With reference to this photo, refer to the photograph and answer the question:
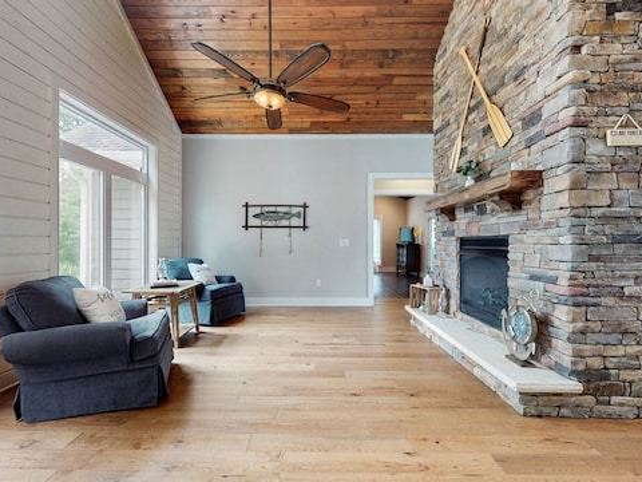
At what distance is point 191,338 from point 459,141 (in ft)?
12.6

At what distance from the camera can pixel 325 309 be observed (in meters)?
5.90

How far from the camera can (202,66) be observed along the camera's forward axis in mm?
5076

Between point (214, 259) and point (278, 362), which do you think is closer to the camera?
point (278, 362)

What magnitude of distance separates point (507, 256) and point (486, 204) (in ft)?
1.88

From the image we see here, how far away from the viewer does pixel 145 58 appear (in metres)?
4.90

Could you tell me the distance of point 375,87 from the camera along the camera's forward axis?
5.45 metres

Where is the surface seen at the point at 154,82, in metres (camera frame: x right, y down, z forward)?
(-2.51, -2.38, 5.19)

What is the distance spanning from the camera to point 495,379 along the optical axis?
2.75m

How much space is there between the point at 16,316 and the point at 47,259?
1062mm

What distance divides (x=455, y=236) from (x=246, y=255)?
3.61 m

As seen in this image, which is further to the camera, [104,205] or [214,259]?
[214,259]

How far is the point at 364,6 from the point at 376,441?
189 inches

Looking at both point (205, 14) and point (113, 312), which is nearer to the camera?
point (113, 312)

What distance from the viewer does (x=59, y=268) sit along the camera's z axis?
3.29 meters

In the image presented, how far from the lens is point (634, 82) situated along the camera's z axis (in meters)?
2.39

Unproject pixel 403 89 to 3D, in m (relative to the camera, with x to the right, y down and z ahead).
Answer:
(1.26, -2.35, 5.47)

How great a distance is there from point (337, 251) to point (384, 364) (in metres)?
3.17

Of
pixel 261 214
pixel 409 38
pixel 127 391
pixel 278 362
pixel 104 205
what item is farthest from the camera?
pixel 261 214

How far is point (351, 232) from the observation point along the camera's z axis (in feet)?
20.8

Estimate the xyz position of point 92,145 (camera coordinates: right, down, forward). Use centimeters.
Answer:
(-260, -109, 392)

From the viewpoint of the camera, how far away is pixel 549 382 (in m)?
2.36

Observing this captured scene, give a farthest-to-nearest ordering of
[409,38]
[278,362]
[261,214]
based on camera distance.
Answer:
1. [261,214]
2. [409,38]
3. [278,362]
